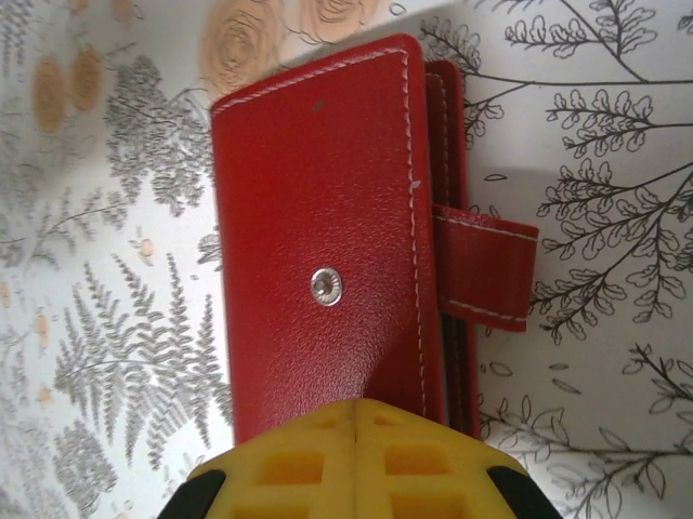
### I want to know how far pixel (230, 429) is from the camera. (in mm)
157 mm

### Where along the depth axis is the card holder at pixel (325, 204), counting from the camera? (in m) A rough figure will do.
0.10 m

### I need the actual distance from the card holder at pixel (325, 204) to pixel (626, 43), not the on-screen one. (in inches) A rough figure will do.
3 in

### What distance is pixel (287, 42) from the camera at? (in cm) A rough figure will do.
13 cm

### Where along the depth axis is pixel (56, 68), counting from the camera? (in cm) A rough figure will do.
21 cm

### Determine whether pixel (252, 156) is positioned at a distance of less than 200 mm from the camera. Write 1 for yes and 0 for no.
1

